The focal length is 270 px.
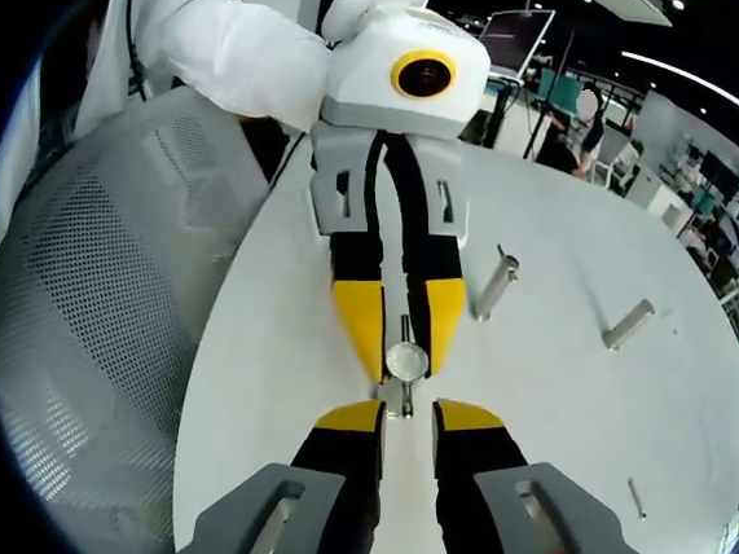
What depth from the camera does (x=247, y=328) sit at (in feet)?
0.63

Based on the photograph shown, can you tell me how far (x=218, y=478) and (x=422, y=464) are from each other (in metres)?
0.13

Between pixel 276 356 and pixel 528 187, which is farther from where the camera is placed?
pixel 528 187

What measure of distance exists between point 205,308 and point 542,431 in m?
0.30

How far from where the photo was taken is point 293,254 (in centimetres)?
24.7

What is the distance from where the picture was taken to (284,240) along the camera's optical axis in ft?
0.85

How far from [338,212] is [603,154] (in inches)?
104.66

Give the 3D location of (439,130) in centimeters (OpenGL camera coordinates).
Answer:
(3.5, 7.7, -12.6)

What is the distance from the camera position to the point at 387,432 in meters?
0.15

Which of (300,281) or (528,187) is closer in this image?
(300,281)

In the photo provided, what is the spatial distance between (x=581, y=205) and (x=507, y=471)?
565 millimetres

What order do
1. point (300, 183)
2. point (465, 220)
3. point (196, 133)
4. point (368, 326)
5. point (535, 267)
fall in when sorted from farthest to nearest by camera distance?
point (300, 183) > point (535, 267) > point (196, 133) > point (465, 220) > point (368, 326)

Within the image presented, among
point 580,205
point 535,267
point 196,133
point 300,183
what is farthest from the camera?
point 580,205

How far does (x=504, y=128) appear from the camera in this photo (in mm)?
1726

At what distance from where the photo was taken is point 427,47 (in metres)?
0.08

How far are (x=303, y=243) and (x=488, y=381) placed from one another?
7.85 inches

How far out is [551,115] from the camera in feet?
5.18

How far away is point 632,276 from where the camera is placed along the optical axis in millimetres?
287

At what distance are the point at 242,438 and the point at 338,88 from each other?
195mm

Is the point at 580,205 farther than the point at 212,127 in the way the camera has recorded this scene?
Yes

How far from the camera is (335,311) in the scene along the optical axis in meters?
0.21

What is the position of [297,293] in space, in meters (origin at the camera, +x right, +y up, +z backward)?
(-0.058, -0.013, -0.218)

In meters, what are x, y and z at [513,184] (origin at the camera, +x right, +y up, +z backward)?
(0.244, 0.162, -0.412)
